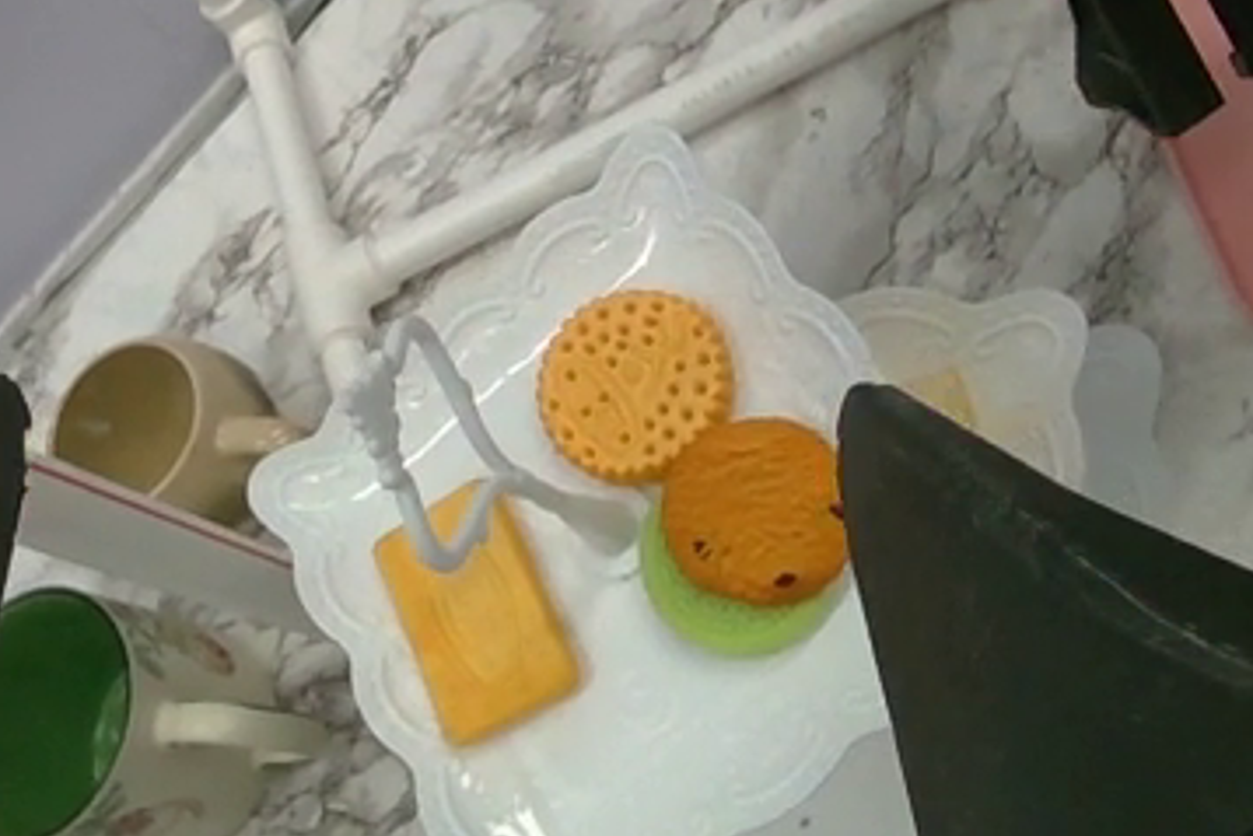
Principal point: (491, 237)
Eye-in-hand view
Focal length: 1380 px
**Estimate the camera-relative 3D coordinates of the round brown cookie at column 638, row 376. Units: inches. Axes: x right, y down, z forward.**
(1.4, 1.3, 12.9)

**In inches, what is the displacement from the camera's optical center to the mug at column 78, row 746? Use the axes x right, y down, z forward.**
(-7.2, 8.9, 23.8)

**How many inches is the yellow rectangular biscuit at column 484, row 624 from the camera along each axis? The axes are x right, y down, z forward; give signed x, y, z.**
(-0.1, 3.6, 12.8)

